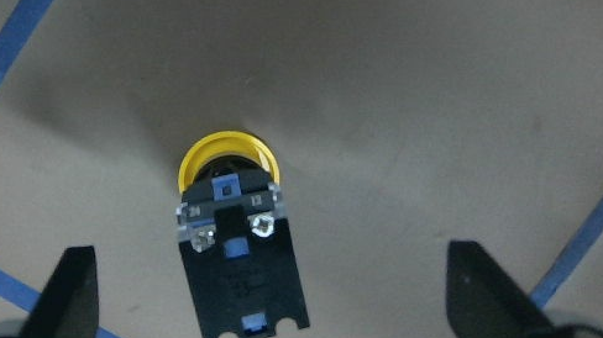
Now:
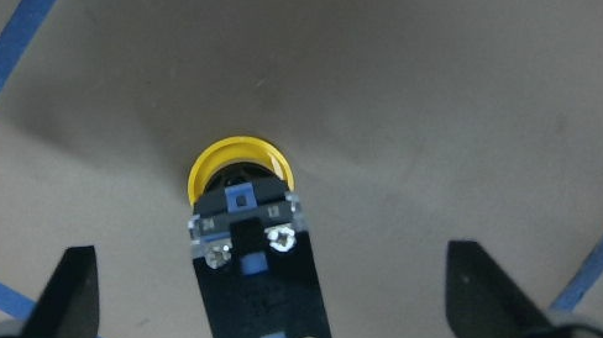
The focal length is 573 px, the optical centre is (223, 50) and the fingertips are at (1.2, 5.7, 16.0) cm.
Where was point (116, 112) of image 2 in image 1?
[111, 106]
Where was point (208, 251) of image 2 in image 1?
[194, 235]
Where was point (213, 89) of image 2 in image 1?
[204, 85]
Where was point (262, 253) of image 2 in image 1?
[244, 238]
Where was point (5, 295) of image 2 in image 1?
[2, 280]
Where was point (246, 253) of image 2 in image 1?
[229, 238]
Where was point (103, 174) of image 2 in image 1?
[97, 165]
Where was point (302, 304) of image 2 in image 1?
[281, 286]
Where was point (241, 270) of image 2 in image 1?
[224, 254]
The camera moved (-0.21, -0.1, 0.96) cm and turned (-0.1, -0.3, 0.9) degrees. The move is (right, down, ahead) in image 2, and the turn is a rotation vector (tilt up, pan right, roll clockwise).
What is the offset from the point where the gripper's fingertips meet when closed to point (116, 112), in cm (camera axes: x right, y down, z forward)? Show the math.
Same point in image 1: (111, 106)
Lens distortion: small
Corrected for the turn = (111, 106) rotated by (0.1, 0.3, -0.9) degrees = (115, 107)
Shift in y = 107 - 112 = -5 px, too small to triangulate
Estimated depth ~ 20.9 cm
Right of the camera = (x - centre x) * depth / focal length = (116 - 223) * 20.9 / 573 = -3.9 cm
Down from the camera = (y - centre y) * depth / focal length = (112 - 50) * 20.9 / 573 = 2.3 cm
From the fingertips = (right, down, depth) - fingertips = (-3.9, 2.3, 20.9) - (1.2, 5.7, 16.0) = (-5.1, -3.4, 4.9) cm
Would closing now pinch that exact spot? no
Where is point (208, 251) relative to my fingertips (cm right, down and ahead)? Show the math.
Same point in image 1: (194, 235)
Lens distortion: small
Corrected for the turn = (194, 235) rotated by (0.1, 0.3, -0.9) degrees = (200, 234)
Shift in y = 234 - 251 = -17 px
Pixels from centre = 234 - 50 = 184 px
Depth = (focal length * move down - pixels from centre * move ahead) / shift = (573 * (-0.1) - 184 * 0.96) / (-17) = (-57.3 - 176.64) / (-17) = -233.94 / (-17) = 13.8 cm
Right of the camera = (x - centre x) * depth / focal length = (208 - 223) * 13.8 / 573 = -0.4 cm
Down from the camera = (y - centre y) * depth / focal length = (251 - 50) * 13.8 / 573 = 4.8 cm
From the fingertips = (right, down, depth) - fingertips = (-0.4, 4.8, 13.8) - (1.2, 5.7, 16.0) = (-1.6, -0.9, -2.2) cm
Would closing now pinch that exact spot? maybe
